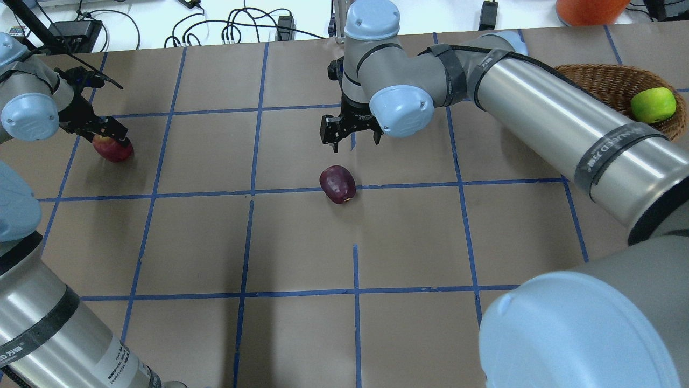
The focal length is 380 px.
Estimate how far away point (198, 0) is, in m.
1.29
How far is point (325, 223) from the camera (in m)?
0.85
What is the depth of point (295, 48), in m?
1.08
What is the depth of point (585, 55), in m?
1.00
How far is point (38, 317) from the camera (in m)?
0.38
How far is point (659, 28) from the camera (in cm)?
103.4
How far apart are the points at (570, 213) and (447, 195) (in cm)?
26.9
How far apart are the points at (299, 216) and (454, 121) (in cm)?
45.4
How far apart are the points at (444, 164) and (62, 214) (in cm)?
92.1
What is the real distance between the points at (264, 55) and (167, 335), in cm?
76.1
